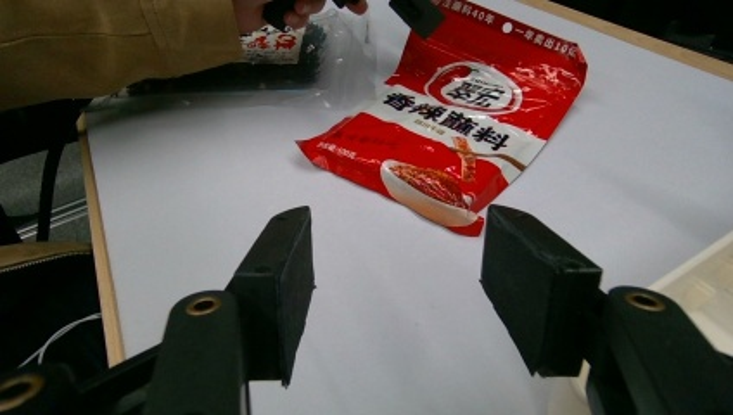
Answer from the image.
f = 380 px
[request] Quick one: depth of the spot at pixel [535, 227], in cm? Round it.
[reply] It's 9 cm away.
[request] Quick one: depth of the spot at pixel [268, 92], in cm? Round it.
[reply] It's 35 cm away.
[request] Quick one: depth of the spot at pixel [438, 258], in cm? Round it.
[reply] It's 23 cm away.
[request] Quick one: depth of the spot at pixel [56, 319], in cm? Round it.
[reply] It's 30 cm away.
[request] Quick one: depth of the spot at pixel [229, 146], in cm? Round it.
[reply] It's 31 cm away.
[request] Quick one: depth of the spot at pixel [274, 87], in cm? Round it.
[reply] It's 35 cm away.
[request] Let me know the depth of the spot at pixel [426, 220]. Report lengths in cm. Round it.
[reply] I'd say 25 cm.
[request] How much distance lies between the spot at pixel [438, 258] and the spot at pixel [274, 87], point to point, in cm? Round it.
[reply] Just about 23 cm.
